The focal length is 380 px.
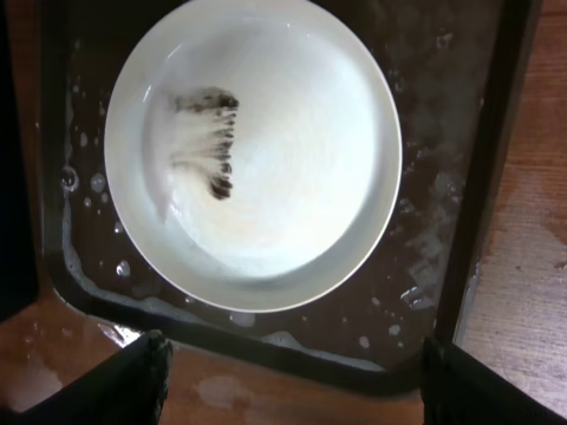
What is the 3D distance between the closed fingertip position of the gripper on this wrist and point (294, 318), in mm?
164

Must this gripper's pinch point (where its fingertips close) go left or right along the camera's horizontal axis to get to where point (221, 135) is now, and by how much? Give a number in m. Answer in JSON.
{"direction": "left", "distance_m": 0.042}

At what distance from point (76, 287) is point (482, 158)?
308mm

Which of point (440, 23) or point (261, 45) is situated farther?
point (261, 45)

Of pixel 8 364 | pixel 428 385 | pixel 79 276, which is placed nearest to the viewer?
pixel 428 385

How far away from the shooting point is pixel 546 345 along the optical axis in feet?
0.689

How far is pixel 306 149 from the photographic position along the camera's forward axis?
0.767 ft

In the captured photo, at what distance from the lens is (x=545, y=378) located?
213 mm

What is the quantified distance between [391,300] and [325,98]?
128 millimetres

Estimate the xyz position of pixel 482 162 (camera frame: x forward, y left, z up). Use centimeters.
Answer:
(20.6, -10.9, 2.7)

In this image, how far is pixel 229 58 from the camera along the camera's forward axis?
24.1 cm

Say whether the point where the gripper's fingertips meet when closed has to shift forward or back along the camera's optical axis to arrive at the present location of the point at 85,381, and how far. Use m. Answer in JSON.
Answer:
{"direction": "back", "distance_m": 0.027}

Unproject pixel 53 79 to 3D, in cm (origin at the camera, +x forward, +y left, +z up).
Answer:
(28.6, 17.0, 9.9)

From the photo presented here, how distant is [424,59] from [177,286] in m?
0.211

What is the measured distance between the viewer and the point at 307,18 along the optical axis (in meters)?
0.219

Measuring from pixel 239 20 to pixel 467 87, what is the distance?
5.52 inches

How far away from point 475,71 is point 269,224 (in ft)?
0.483

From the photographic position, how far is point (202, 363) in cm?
28.4

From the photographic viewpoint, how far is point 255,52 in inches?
9.26

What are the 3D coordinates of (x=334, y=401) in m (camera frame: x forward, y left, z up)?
(0.256, -0.035, -0.127)

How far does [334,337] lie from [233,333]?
7.3cm

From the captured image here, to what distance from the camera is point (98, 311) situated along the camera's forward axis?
307 millimetres

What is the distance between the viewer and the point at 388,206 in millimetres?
221

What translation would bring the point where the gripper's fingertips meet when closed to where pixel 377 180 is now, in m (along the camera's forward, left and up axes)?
(0.128, -0.053, 0.053)

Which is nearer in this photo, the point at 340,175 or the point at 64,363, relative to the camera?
the point at 340,175

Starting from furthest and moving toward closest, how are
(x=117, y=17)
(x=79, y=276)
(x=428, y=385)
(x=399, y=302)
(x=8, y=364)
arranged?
(x=8, y=364)
(x=79, y=276)
(x=117, y=17)
(x=399, y=302)
(x=428, y=385)

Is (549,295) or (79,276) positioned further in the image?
(79,276)
